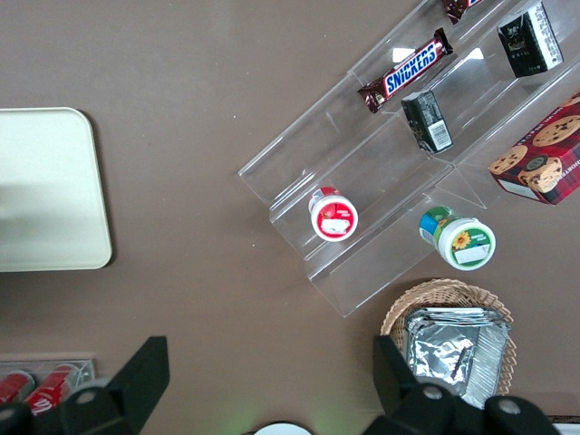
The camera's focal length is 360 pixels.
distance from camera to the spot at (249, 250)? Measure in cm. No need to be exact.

61 cm.

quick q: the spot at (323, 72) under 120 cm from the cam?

Yep.

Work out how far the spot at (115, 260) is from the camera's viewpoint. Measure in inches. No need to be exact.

24 in.

